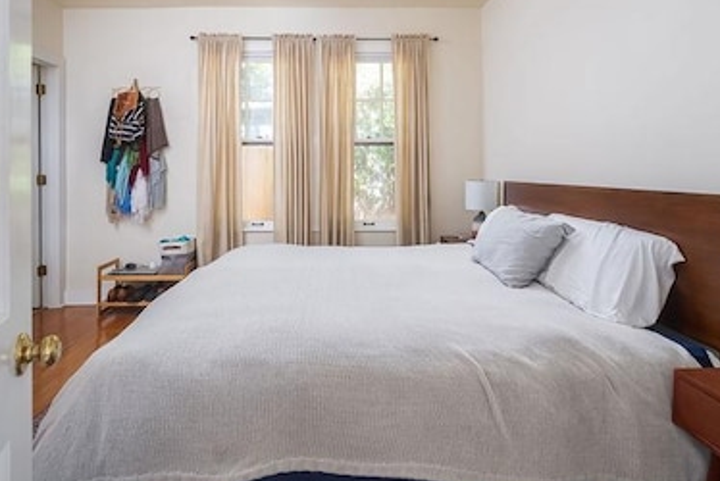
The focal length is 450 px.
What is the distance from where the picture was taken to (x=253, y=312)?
67.1 inches

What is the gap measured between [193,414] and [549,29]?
279 centimetres

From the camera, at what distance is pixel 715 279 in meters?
1.63

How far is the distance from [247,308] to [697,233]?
166 centimetres

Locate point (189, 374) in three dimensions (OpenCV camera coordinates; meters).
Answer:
(-0.51, 0.38, 1.37)

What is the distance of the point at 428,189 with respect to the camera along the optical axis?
381 centimetres

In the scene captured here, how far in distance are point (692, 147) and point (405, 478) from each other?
159 centimetres

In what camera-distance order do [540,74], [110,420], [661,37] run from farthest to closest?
[540,74] > [661,37] > [110,420]

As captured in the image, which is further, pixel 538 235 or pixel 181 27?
pixel 181 27

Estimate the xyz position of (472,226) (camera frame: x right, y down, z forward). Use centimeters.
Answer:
(92, -15, 377)

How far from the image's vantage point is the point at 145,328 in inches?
62.8

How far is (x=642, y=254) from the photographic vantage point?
1.75 metres

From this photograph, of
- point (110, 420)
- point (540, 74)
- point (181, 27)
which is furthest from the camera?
point (181, 27)

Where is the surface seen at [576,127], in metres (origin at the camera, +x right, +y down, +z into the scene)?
(1.20, -0.65, 2.49)

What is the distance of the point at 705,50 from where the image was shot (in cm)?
163

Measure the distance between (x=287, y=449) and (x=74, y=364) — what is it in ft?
6.97

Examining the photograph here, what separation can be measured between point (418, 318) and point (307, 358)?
0.48 meters

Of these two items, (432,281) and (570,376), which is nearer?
(570,376)

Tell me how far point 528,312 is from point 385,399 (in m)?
0.71

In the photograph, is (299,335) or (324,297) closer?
(299,335)

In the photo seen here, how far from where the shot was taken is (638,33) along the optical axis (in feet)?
6.38

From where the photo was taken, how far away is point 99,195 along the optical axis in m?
3.75

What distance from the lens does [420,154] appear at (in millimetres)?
3744
